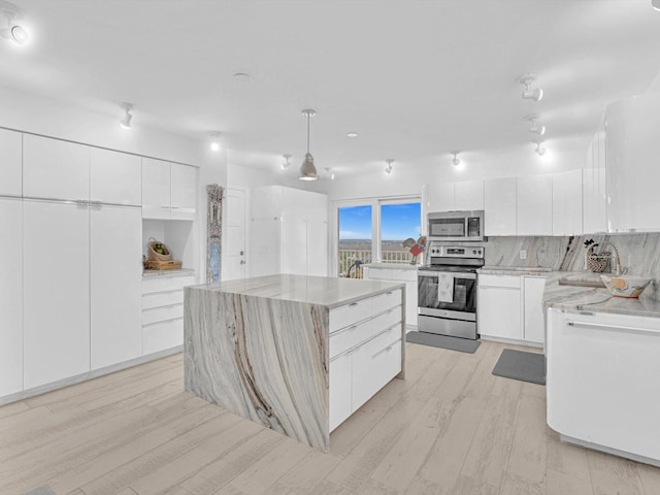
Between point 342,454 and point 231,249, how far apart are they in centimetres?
392

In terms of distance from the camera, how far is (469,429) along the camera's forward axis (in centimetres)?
246

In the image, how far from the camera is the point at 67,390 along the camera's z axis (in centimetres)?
314

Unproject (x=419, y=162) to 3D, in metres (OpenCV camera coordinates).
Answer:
(1.34, -1.28, 5.38)

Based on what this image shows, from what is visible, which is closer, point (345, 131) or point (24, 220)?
point (24, 220)

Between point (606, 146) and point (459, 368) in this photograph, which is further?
point (459, 368)

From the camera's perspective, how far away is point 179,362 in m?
3.85

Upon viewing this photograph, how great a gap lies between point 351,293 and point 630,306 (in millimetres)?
1724

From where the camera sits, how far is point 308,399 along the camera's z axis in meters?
2.27

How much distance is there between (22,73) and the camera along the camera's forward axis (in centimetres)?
261

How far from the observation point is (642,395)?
201cm

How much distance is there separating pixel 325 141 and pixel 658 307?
3399 millimetres

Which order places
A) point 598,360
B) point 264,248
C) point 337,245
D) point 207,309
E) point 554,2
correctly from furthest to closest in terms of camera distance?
point 337,245
point 264,248
point 207,309
point 598,360
point 554,2

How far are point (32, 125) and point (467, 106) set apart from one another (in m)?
3.70

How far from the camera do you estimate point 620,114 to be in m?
2.12

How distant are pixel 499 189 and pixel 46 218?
196 inches

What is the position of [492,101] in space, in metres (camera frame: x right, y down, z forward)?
(1.38, -1.24, 3.04)

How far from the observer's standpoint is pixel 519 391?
3.09 m

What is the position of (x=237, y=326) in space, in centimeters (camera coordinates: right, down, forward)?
(-68, 58, 262)

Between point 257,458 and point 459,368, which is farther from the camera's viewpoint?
point 459,368

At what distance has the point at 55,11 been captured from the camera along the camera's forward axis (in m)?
1.89

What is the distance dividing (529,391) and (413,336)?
1.78 meters

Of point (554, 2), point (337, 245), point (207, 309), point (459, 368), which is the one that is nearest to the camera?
point (554, 2)
